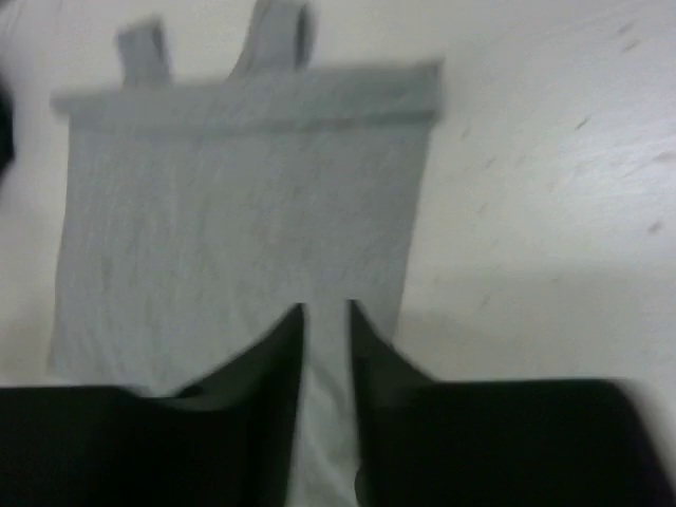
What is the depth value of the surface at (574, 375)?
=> 191mm.
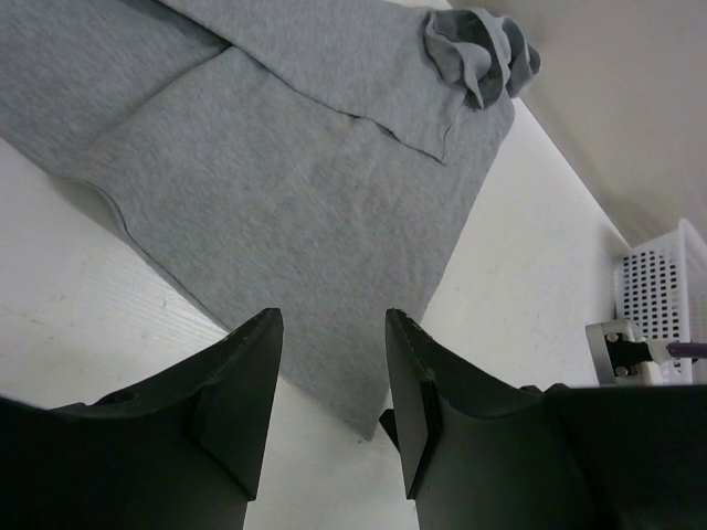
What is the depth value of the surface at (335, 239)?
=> 341mm.
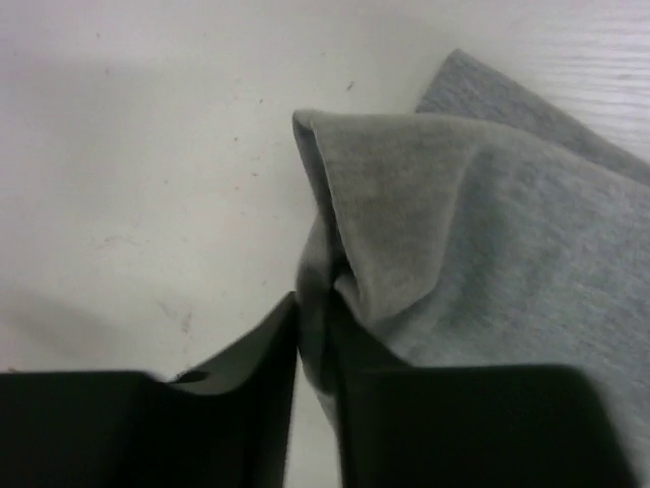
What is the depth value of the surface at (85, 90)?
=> 291mm.
